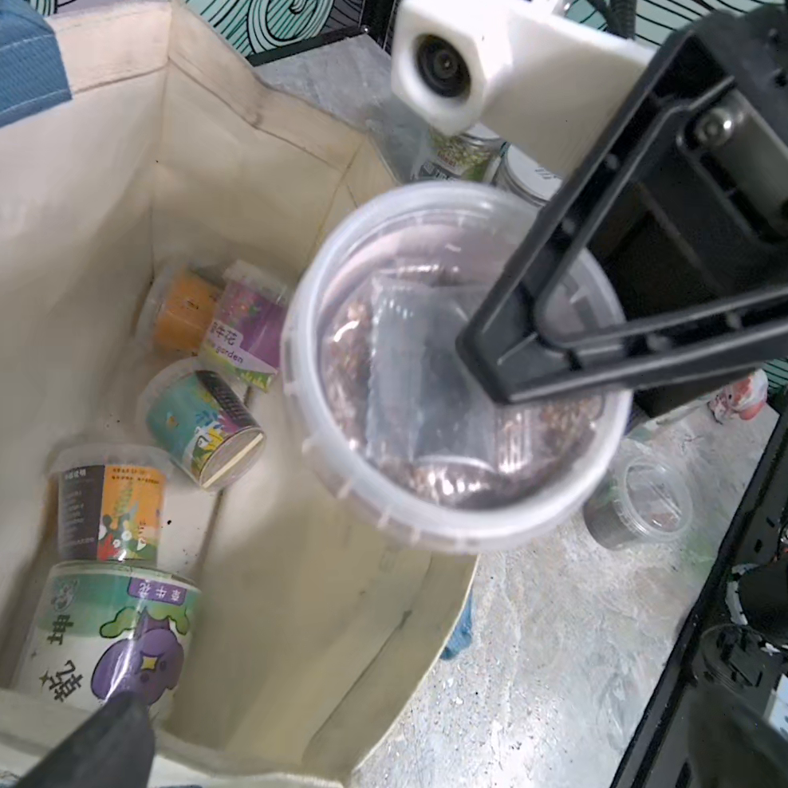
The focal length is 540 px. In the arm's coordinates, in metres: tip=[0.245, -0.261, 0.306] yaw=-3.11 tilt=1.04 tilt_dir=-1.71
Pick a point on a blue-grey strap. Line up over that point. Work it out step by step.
Blue-grey strap: at (11, 40)
Going straight down, the gripper lands at: (287, 733)
Error right in the image ≈ -0.155 m
Error up in the image ≈ 0.221 m
Image right, in the arm's axes = (cos(yaw), sin(yaw)) = (cos(-3.11), sin(-3.11)) = (-1.000, -0.032)
Image up, in the arm's axes = (-sin(yaw), cos(yaw)) = (0.032, -1.000)
Move = error right × image right + error up × image up = -0.155 × (-1.000, -0.032) + 0.221 × (0.032, -1.000) = (0.162, -0.216) m
Goal = tip + move = (0.245, -0.261) + (0.162, -0.216) = (0.407, -0.477) m
Distance to move = √(0.162² + (-0.216)²) = 0.270 m
Lined up to begin with (within 0.02 m)? 0.270 ≥ 0.02, so no
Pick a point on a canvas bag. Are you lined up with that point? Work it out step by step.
Canvas bag: at (91, 139)
Going straight down, the gripper lands at: (287, 733)
Error right in the image ≈ -0.142 m
Error up in the image ≈ 0.238 m
Image right, in the arm's axes = (cos(yaw), sin(yaw)) = (cos(-3.11), sin(-3.11)) = (-1.000, -0.032)
Image up, in the arm's axes = (-sin(yaw), cos(yaw)) = (0.032, -1.000)
Move = error right × image right + error up × image up = -0.142 × (-1.000, -0.032) + 0.238 × (0.032, -1.000) = (0.150, -0.233) m
Goal = tip + move = (0.245, -0.261) + (0.150, -0.233) = (0.395, -0.494) m
Distance to move = √(0.150² + (-0.233)²) = 0.277 m
Lined up (within 0.02 m)? 0.277 ≥ 0.02, so no
